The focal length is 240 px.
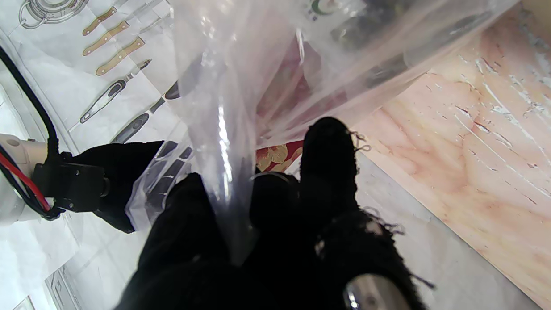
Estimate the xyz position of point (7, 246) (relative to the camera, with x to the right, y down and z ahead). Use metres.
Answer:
(-0.620, 0.212, 0.539)

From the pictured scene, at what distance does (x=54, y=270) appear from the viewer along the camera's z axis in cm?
51.3

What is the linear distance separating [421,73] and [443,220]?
359 millimetres

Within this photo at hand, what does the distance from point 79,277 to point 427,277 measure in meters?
0.70

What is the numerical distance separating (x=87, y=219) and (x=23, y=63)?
20.25 inches

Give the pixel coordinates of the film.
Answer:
(238, 84)

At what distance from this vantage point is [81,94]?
62.8 cm

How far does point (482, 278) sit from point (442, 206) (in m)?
0.17

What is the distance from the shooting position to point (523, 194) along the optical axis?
0.23 meters

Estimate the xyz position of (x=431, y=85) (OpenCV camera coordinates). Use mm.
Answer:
(139, -61, 219)

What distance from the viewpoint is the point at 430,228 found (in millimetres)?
465

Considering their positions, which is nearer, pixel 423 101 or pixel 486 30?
pixel 486 30

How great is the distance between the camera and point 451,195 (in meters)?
0.35

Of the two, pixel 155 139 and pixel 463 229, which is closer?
pixel 463 229

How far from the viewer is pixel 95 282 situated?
1.629 ft

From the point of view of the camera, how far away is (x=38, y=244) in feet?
1.75

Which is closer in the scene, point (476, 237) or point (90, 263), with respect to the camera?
point (476, 237)

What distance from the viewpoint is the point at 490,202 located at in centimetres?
28.5
